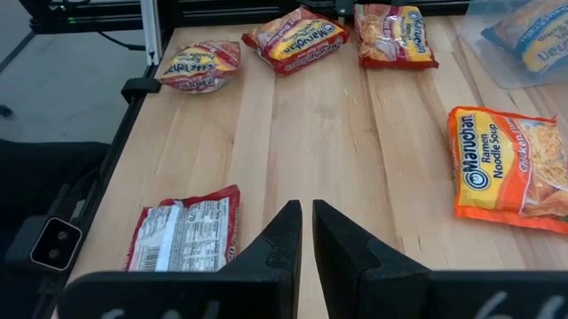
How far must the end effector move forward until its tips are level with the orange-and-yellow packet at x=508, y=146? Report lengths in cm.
19.1
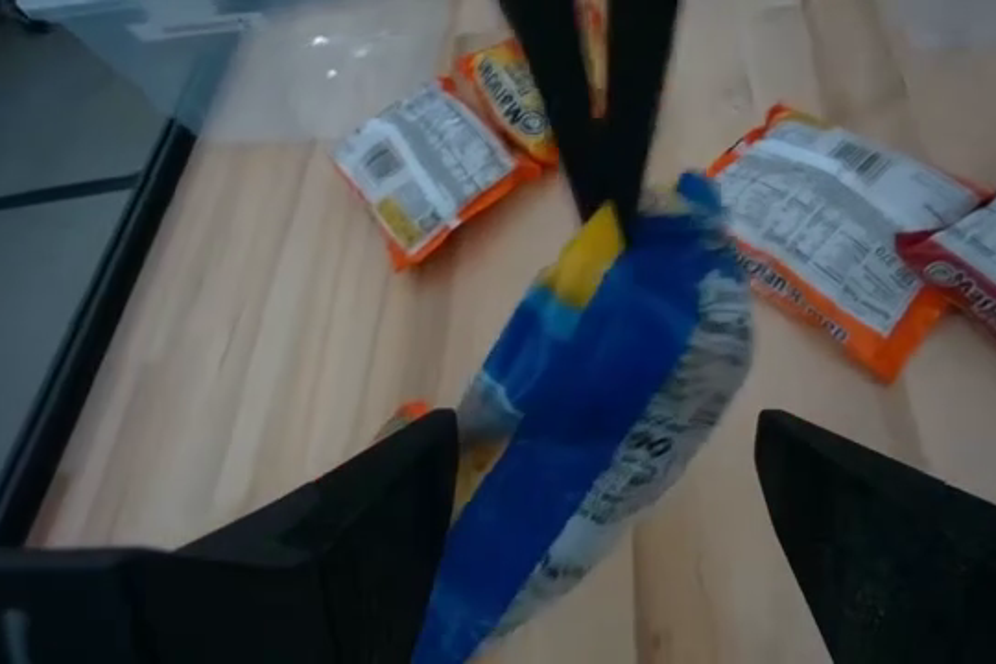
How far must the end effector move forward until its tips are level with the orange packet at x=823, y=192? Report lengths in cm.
22.7
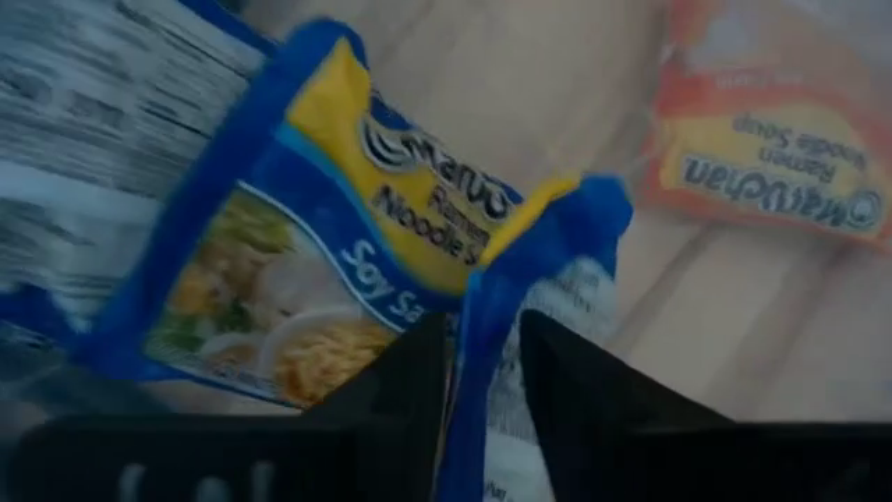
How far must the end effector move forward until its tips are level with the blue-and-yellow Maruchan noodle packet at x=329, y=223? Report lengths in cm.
3.4
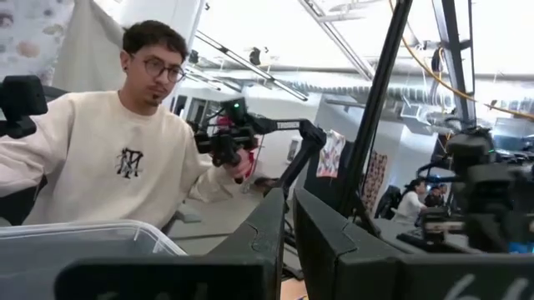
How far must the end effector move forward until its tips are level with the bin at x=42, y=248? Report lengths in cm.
11.5
